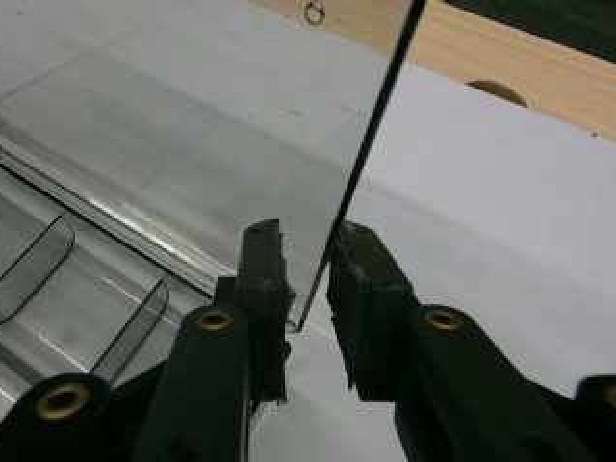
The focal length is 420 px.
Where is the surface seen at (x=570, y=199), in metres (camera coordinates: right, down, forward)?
(0.136, -0.017, 0.230)

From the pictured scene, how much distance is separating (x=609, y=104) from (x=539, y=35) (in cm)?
113.9

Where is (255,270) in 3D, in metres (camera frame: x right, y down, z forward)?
(-0.010, 0.008, 0.081)

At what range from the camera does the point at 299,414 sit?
0.177 meters

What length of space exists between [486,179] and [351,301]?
6.92 inches

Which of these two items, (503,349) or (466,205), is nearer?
(503,349)

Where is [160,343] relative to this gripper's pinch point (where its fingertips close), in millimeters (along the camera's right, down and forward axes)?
(-65, 44, 70)

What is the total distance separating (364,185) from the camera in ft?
0.747

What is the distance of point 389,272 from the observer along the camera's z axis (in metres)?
0.083

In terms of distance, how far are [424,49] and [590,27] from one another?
126.1cm

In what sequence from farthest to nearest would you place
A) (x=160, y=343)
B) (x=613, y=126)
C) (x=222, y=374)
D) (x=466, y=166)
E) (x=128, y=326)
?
1. (x=613, y=126)
2. (x=466, y=166)
3. (x=160, y=343)
4. (x=128, y=326)
5. (x=222, y=374)

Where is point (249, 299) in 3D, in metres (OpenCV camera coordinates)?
(-0.011, 0.012, 0.076)

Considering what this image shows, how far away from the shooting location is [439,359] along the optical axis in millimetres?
64

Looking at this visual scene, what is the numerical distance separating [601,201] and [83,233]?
10.52 inches

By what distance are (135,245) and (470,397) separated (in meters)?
0.135

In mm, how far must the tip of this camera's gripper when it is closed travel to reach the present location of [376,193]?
122

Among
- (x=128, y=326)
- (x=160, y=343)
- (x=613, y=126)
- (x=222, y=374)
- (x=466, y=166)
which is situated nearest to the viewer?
(x=222, y=374)

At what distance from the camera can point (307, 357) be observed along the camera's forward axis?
0.188 metres

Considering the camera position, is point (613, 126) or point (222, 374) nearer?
point (222, 374)

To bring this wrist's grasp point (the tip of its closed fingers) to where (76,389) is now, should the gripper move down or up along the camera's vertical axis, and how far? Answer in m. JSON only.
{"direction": "down", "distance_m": 0.017}

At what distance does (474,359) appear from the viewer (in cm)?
6.4

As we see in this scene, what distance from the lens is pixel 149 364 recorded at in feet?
0.587

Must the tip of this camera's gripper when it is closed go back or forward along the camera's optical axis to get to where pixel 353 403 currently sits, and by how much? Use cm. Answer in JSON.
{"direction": "forward", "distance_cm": 6.8}

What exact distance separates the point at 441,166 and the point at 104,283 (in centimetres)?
18.5

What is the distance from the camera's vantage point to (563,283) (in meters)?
0.210

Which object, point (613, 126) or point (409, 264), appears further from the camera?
point (613, 126)

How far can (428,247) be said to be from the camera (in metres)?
0.214
